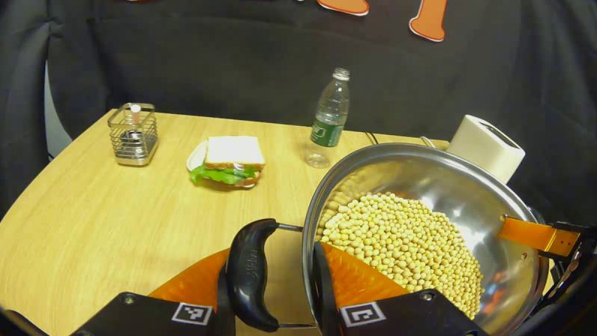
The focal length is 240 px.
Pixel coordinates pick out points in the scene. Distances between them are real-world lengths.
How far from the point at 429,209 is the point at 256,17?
569mm

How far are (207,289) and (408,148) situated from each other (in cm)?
24.5

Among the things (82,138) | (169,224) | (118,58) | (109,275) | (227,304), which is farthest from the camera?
(118,58)

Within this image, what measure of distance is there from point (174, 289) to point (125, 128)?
369mm

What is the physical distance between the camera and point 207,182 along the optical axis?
0.401m

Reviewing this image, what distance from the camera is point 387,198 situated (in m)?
0.261

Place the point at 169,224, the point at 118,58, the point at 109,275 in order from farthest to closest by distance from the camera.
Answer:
the point at 118,58 → the point at 169,224 → the point at 109,275

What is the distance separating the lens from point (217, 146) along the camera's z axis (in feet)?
1.409

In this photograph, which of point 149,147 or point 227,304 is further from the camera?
point 149,147

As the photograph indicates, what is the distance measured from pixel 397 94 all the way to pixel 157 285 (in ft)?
2.496

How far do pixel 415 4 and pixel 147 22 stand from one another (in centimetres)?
74.6

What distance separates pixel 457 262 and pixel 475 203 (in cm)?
9.3

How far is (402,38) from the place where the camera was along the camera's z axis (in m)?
0.539

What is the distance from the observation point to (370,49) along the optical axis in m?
0.556

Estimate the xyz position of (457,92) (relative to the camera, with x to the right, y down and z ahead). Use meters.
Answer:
(0.564, -0.269, 0.665)

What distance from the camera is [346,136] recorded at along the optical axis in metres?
0.651

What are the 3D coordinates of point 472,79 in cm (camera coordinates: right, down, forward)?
(63.9, -32.1, 63.5)

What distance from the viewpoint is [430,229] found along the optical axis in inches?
9.16

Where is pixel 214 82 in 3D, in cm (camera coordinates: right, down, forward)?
(-21.9, -25.1, 56.4)

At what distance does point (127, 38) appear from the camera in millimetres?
427

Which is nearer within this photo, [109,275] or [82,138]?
[109,275]

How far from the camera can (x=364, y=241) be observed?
20.7 centimetres
